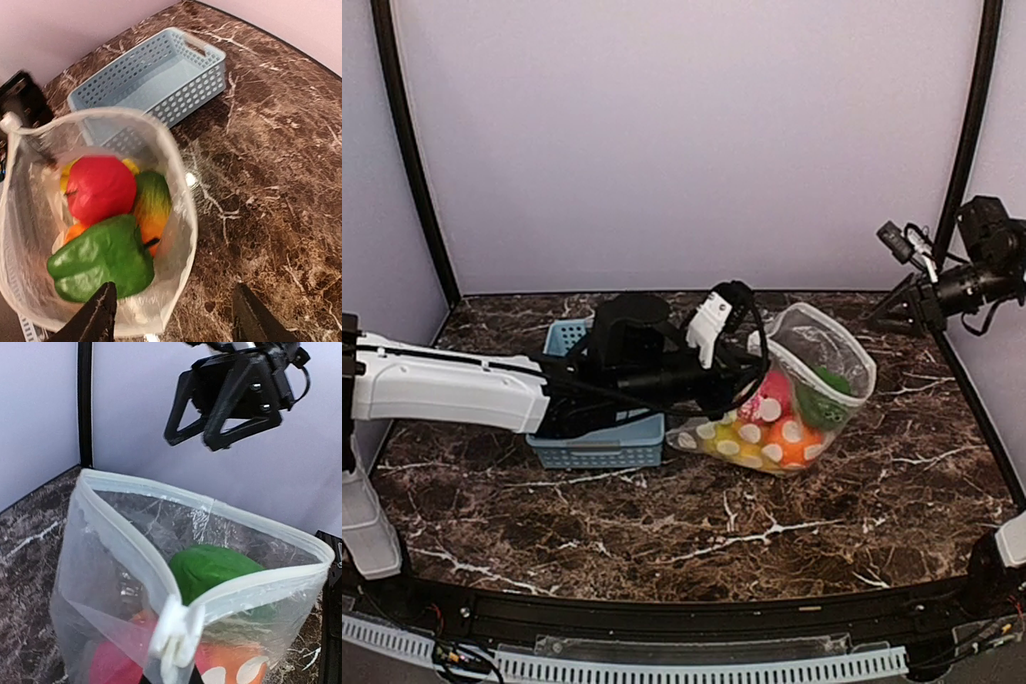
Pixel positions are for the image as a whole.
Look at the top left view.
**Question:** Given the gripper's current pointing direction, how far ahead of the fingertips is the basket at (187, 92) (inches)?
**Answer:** roughly 14.7 inches

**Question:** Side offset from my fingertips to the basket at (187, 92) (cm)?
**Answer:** right 2.3 centimetres

